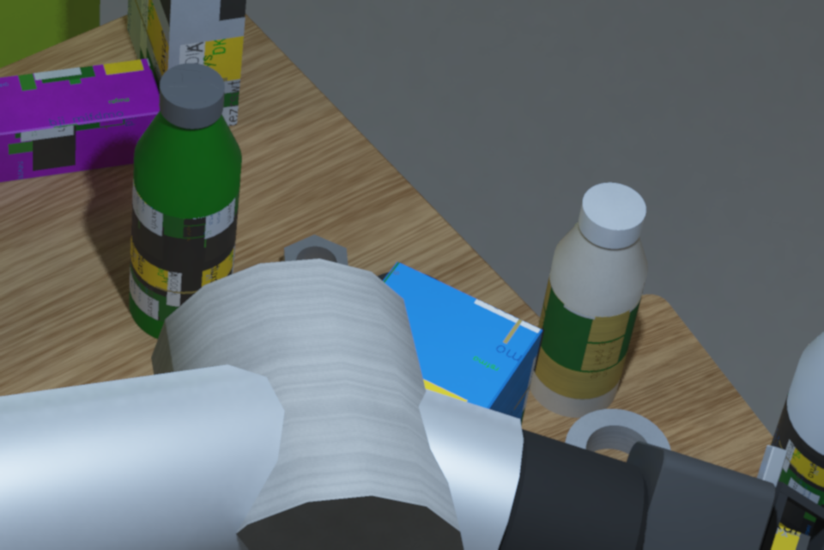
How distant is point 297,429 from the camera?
899 mm

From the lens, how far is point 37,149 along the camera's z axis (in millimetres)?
1360

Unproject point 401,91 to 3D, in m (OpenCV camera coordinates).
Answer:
(-0.011, -0.180, 2.568)

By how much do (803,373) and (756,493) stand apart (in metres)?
0.209

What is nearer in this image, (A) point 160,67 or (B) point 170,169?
(B) point 170,169

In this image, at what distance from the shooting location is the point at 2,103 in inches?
53.46

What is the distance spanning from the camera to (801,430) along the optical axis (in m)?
1.163

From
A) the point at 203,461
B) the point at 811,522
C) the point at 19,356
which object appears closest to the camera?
the point at 203,461

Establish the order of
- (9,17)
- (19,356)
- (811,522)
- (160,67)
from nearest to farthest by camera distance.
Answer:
(811,522)
(19,356)
(160,67)
(9,17)

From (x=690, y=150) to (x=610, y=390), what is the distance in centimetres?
127.8

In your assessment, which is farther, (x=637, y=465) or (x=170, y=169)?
(x=170, y=169)

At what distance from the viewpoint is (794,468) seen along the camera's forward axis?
118.0 cm

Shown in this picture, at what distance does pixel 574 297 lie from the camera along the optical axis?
4.083 ft

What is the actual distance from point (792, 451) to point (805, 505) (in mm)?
203

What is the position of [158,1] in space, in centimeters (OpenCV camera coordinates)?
(-13.2, -14.2, 136.2)

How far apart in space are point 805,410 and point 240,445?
1.163ft

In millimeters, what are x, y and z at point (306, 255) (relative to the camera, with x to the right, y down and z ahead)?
(-54, -10, 1346)

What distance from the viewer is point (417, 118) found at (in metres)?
2.546

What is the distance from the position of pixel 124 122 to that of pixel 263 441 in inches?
19.66

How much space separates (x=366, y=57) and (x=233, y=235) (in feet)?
4.375

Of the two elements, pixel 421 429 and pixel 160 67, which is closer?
pixel 421 429

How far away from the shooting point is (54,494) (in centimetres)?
83.1

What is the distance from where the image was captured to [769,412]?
2349 millimetres
